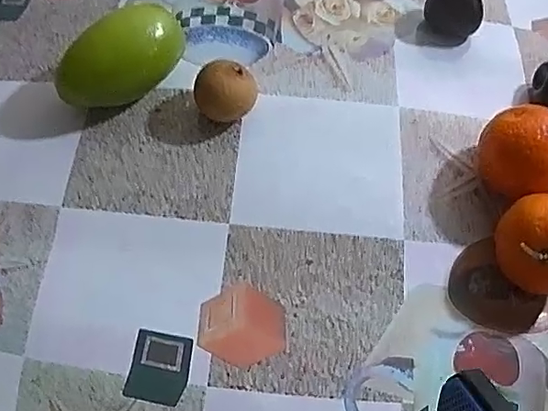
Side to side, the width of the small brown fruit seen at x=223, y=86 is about 2.5cm.
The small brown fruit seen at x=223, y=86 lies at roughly 21.5cm from the camera.
